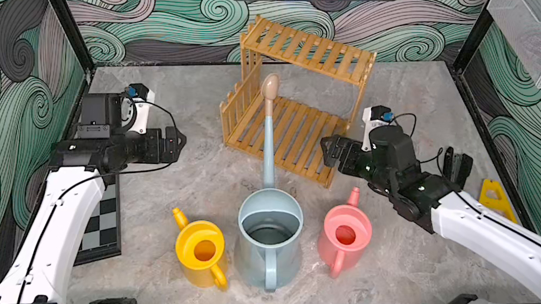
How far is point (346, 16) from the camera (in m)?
1.155
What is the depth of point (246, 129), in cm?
105.4
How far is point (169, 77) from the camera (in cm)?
120.9
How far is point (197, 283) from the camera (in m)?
0.820
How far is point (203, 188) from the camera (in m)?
0.969
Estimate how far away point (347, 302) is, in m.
0.797
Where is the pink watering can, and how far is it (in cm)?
(345, 232), 79.5 cm
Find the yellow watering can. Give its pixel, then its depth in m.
(200, 244), 0.764 m
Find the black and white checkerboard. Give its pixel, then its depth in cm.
(102, 239), 84.7 cm
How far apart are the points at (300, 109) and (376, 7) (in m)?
0.367
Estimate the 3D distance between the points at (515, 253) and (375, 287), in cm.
40.5
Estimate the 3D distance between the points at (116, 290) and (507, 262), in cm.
71.3
